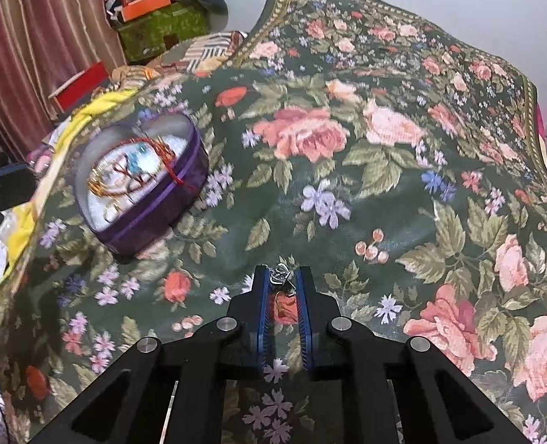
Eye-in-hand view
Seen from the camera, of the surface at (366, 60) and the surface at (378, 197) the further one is the surface at (366, 60).
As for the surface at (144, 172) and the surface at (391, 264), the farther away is the surface at (144, 172).
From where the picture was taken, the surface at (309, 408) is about 9.8 centimetres away.
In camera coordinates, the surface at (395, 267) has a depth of 12.4 centimetres.
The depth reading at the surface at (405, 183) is 13.2 centimetres.
